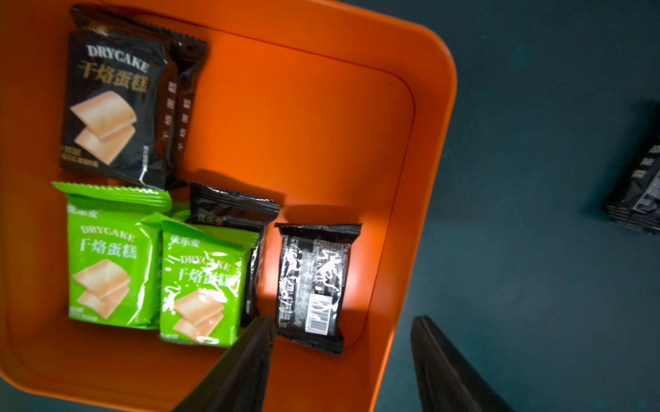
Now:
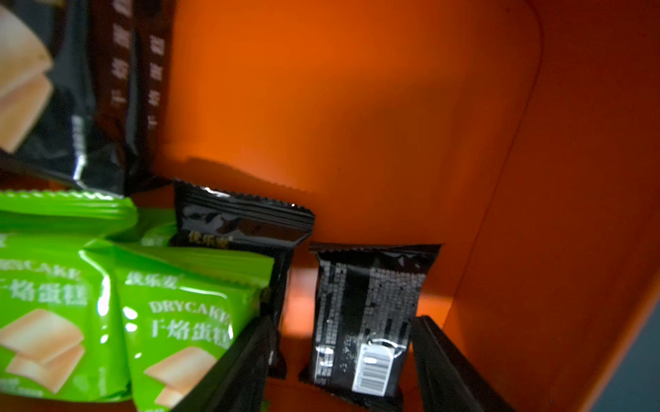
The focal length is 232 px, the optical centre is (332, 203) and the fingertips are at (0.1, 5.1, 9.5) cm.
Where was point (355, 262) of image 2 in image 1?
[304, 235]
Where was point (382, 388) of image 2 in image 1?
[326, 328]
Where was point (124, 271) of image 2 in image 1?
[169, 235]
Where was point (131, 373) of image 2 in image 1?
[160, 305]
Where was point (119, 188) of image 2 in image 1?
[162, 186]
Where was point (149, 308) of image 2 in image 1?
[180, 260]
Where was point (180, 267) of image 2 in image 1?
[204, 233]
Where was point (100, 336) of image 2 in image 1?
[140, 281]
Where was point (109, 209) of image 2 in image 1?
[155, 199]
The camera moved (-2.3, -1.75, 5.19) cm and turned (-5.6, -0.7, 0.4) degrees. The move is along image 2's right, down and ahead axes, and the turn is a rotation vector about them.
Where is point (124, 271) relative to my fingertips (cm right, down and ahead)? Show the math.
In image 1: (169, 235)
Lens distortion: small
Without the rotation = (169, 235) rotated by (5.6, 0.7, -0.4) degrees = (175, 213)
Disparity in y = 213 − 271 = -58 px
Pixels from centre = 213 − 203 = 10 px
Depth = (focal length × move down − pixels from centre × move ahead) / disparity = (232 × (-1.75) − 10 × 5.19) / (-58) = (-406 − 51.9) / (-58) = -457.9 / (-58) = 7.9 cm
Right of the camera = (x − centre x) × depth / focal length = (124 − 332) × 7.9 / 232 = -7.1 cm
Down from the camera = (y − centre y) × depth / focal length = (271 − 203) × 7.9 / 232 = 2.3 cm
Offset = (right, down, depth) − fingertips = (-7.1, 2.3, 7.9) − (0.1, 5.1, 9.5) = (-7.2, -2.8, -1.6) cm
Between the fingers? no
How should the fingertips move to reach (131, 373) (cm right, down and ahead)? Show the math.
In image 1: (160, 305)
Lens distortion: small
Without the rotation = (160, 305) rotated by (5.6, 0.7, -0.4) degrees = (171, 279)
Disparity in y = 279 − 373 = -94 px
Pixels from centre = 279 − 203 = 76 px
Depth = (focal length × move down − pixels from centre × move ahead) / disparity = (232 × (-1.75) − 76 × 5.19) / (-94) = (-406 − 394.44) / (-94) = -800.44 / (-94) = 8.5 cm
Right of the camera ≈ -7.4 cm
Down from the camera ≈ 5.8 cm
Offset = (right, down, depth) − fingertips = (-7.4, 5.8, 8.5) − (0.1, 5.1, 9.5) = (-7.5, 0.7, -1.0) cm
Between the fingers? no
